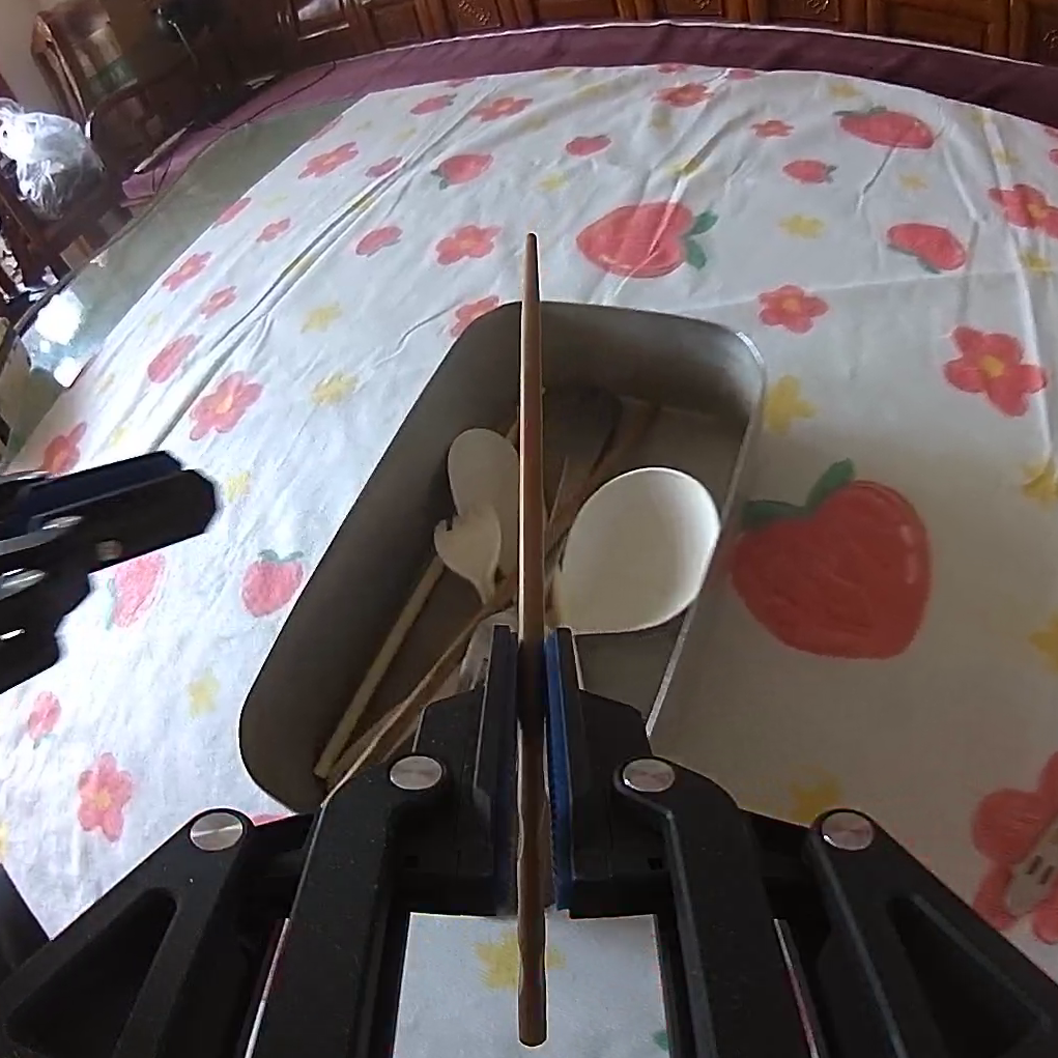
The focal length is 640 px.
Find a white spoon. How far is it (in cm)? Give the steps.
Location: (646, 538)
Endpoints: (612, 632), (666, 467)
Apparent size = sqrt((666 - 612)^2 + (632 - 467)^2) = 174 px
Physical size ≈ 6.0 cm
Distance = focal length * physical size / apparent size = 640 * 6.0 / 174 = 22.1 cm
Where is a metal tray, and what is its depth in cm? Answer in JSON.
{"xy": [697, 370], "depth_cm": 24.3}
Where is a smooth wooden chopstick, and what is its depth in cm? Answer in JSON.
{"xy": [531, 538], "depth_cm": 14.2}
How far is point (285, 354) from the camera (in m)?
0.38
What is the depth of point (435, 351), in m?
0.34
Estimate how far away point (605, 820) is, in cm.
7.5
